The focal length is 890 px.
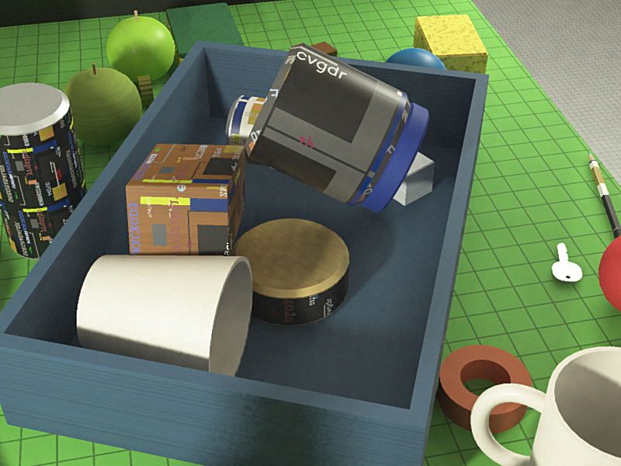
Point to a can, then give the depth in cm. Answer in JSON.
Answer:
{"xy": [37, 166], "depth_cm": 62.8}

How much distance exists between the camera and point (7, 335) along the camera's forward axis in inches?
20.59

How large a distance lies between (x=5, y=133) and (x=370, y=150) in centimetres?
24.8

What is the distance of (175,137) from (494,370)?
0.337 m

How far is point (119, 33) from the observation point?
2.805ft

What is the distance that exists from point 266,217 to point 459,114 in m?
0.194

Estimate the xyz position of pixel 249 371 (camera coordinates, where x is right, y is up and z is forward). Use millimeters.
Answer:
(-41, -92, 596)

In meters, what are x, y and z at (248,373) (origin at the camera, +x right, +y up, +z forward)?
(-0.042, -0.093, 0.595)

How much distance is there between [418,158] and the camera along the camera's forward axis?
73.0 cm

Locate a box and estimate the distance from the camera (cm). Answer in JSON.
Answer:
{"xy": [186, 200], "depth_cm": 56.8}

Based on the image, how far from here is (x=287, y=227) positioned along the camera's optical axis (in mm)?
657

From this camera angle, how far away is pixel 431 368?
0.502 meters

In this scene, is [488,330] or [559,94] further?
[559,94]

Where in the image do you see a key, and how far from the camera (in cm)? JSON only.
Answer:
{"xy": [565, 269], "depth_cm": 67.2}

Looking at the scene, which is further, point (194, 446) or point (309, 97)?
point (309, 97)

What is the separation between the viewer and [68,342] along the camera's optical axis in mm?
613

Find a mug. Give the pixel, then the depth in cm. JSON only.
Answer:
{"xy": [578, 405], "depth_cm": 51.0}

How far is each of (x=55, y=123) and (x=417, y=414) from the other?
1.062 feet

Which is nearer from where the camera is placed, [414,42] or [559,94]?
[414,42]

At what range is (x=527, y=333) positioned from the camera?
626mm

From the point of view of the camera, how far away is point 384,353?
608 millimetres
